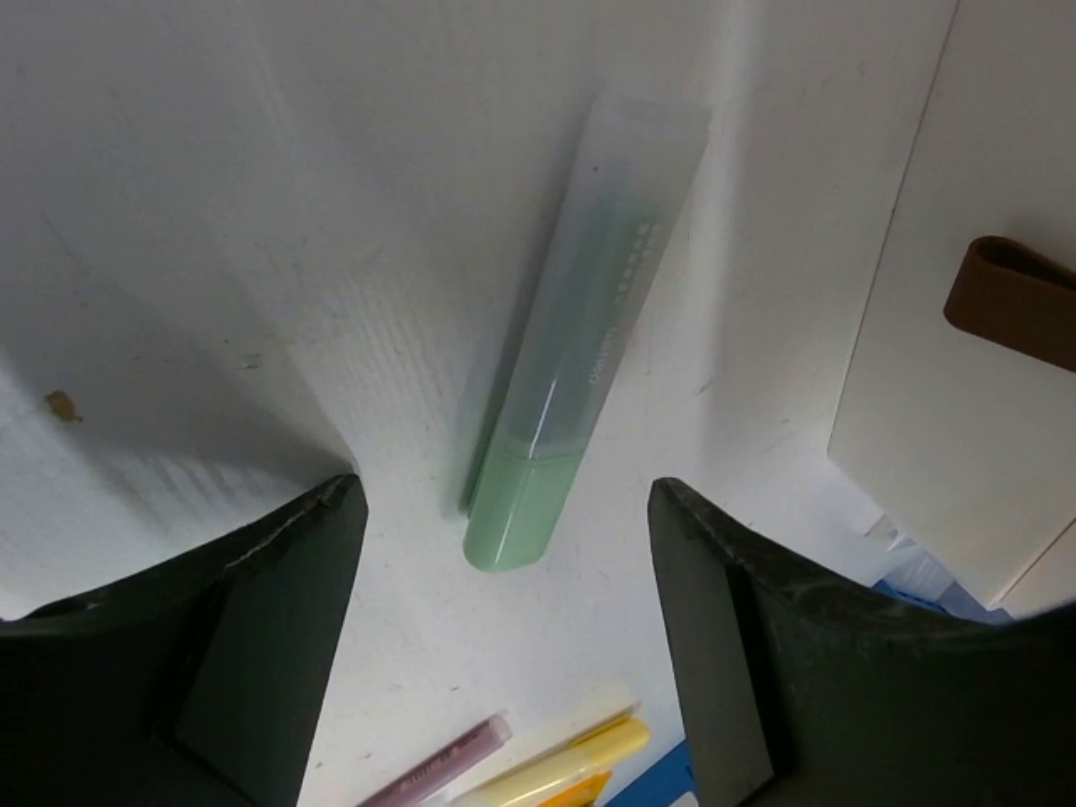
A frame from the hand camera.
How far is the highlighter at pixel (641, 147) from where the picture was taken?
12.3cm
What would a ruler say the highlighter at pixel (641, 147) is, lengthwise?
11.5cm
